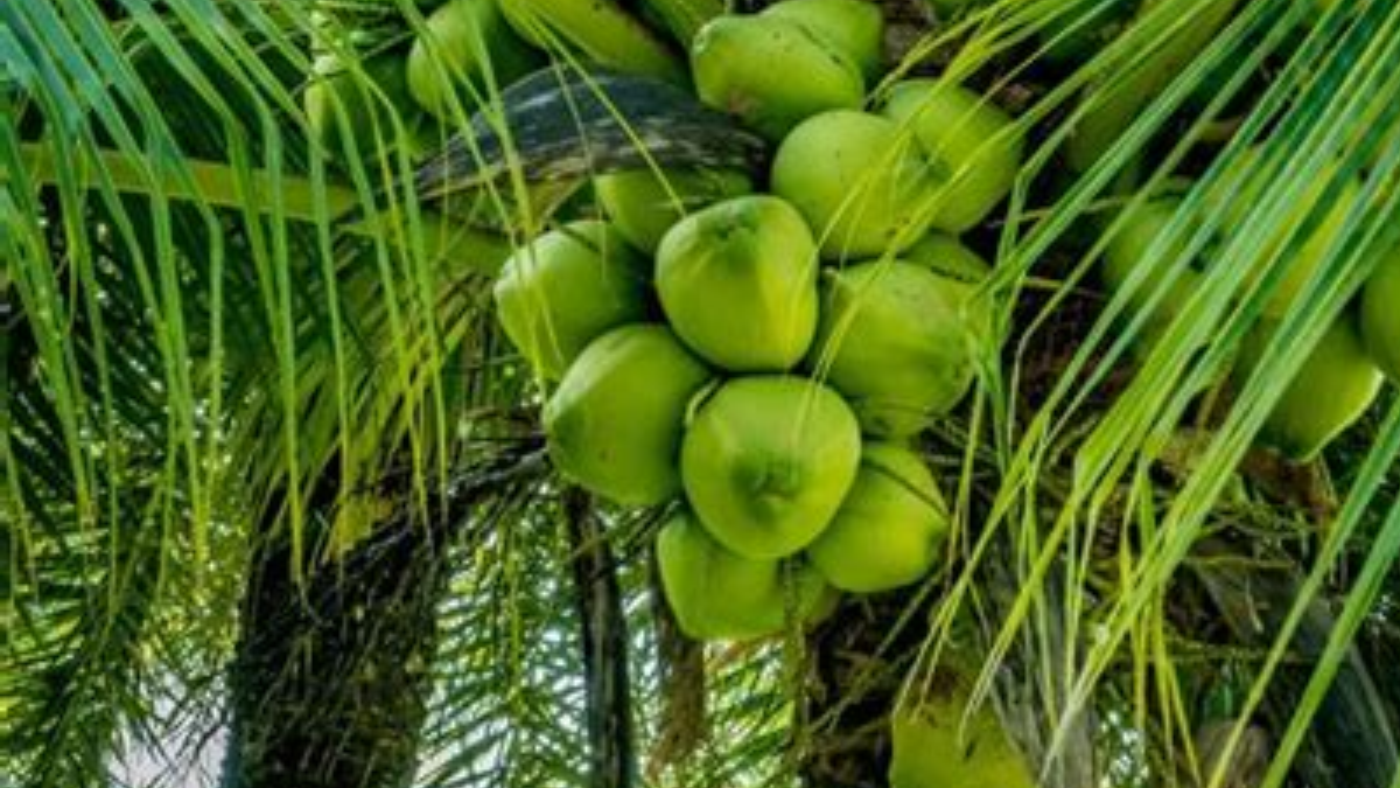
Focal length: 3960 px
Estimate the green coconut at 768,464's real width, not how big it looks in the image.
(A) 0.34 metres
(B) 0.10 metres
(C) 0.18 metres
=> C
